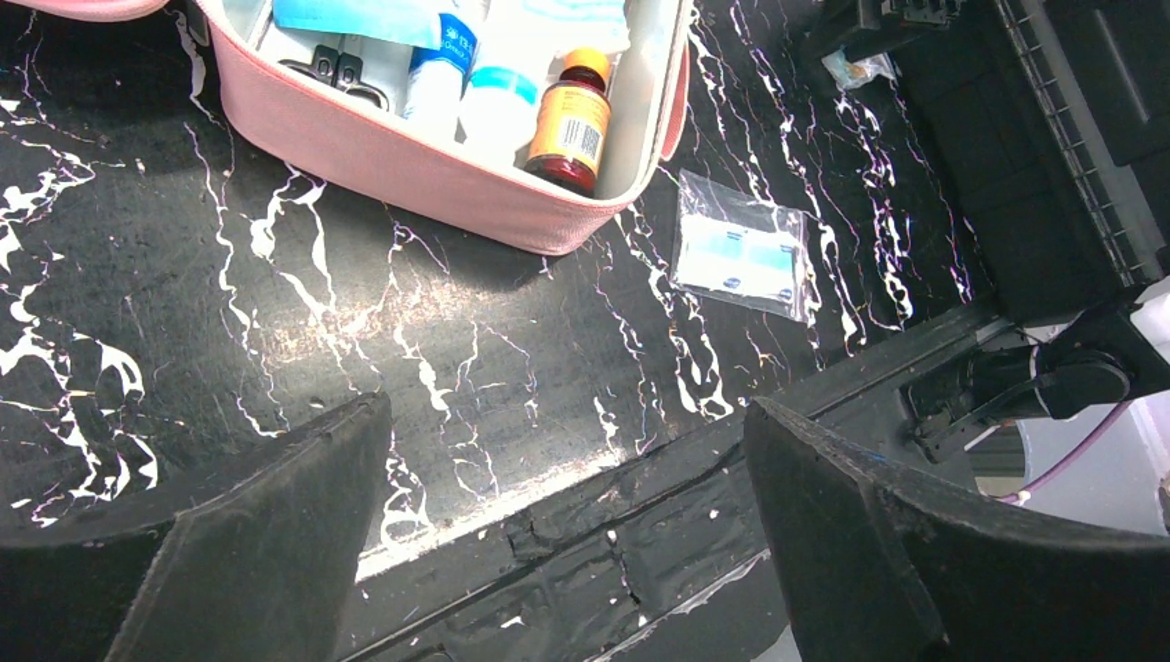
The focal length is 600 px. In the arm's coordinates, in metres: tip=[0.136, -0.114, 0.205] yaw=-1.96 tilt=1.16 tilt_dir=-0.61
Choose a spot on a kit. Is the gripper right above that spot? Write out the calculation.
Kit: at (306, 111)
Where the gripper would land: (407, 443)
Gap right in the image ≈ -0.067 m
Gap up in the image ≈ 0.144 m
Image right, in the arm's axes = (cos(yaw), sin(yaw)) = (cos(-1.96), sin(-1.96)) = (-0.379, -0.925)
Image up, in the arm's axes = (-sin(yaw), cos(yaw)) = (0.925, -0.379)
Move = gap right × image right + gap up × image up = -0.067 × (-0.379, -0.925) + 0.144 × (0.925, -0.379) = (0.159, 0.007) m
Target = tip + move = (0.136, -0.114) + (0.159, 0.007) = (0.295, -0.107) m
Distance to move = √(0.159² + 0.007²) = 0.159 m
Lined up (within 0.02 m)? 0.159 ≥ 0.02, so no
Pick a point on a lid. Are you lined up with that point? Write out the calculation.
Lid: at (587, 58)
Where the gripper would land: (407, 443)
Gap right in the image ≈ 0.086 m
Gap up in the image ≈ 0.238 m
Image right, in the arm's axes = (cos(yaw), sin(yaw)) = (cos(-1.96), sin(-1.96)) = (-0.379, -0.925)
Image up, in the arm's axes = (-sin(yaw), cos(yaw)) = (0.925, -0.379)
Move = gap right × image right + gap up × image up = 0.086 × (-0.379, -0.925) + 0.238 × (0.925, -0.379) = (0.188, -0.170) m
Target = tip + move = (0.136, -0.114) + (0.188, -0.170) = (0.324, -0.284) m
Distance to move = √(0.188² + (-0.170)²) = 0.253 m
Lined up (within 0.02 m)? 0.253 ≥ 0.02, so no
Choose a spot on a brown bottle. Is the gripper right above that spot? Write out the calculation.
Brown bottle: at (574, 104)
Where the gripper would land: (407, 443)
Gap right in the image ≈ 0.073 m
Gap up in the image ≈ 0.195 m
Image right, in the arm's axes = (cos(yaw), sin(yaw)) = (cos(-1.96), sin(-1.96)) = (-0.379, -0.925)
Image up, in the arm's axes = (-sin(yaw), cos(yaw)) = (0.925, -0.379)
Move = gap right × image right + gap up × image up = 0.073 × (-0.379, -0.925) + 0.195 × (0.925, -0.379) = (0.153, -0.141) m
Target = tip + move = (0.136, -0.114) + (0.153, -0.141) = (0.289, -0.255) m
Distance to move = √(0.153² + (-0.141)²) = 0.208 m
Lined up (within 0.02 m)? 0.208 ≥ 0.02, so no
